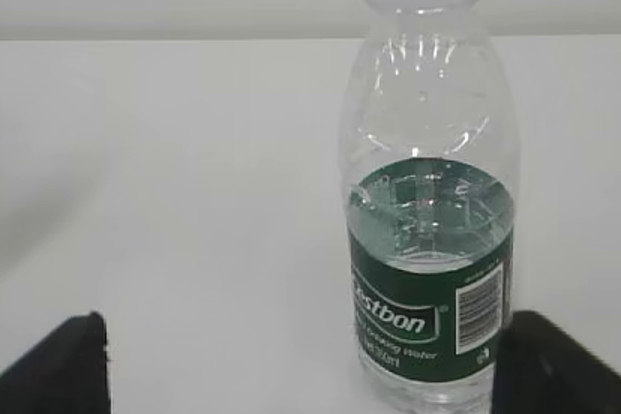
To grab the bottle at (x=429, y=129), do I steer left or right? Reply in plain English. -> To grasp the bottle at (x=429, y=129), the jaws have to slide right.
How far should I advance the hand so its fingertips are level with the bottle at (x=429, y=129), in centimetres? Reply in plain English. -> To be level with the bottle at (x=429, y=129), the gripper must still advance 10.9 cm.
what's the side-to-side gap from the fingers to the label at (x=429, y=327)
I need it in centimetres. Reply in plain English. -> The left-right offset of the label at (x=429, y=327) with respect to the end effector is 4.8 cm right.
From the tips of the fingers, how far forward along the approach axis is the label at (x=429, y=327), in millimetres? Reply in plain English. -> The gripper's remaining advance to be level with the label at (x=429, y=327) is 106 mm.
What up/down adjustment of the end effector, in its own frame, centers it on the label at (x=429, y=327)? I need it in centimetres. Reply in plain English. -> The TCP, moving up or down in the gripper's frame to center on the label at (x=429, y=327), needs to go 7.4 cm down.
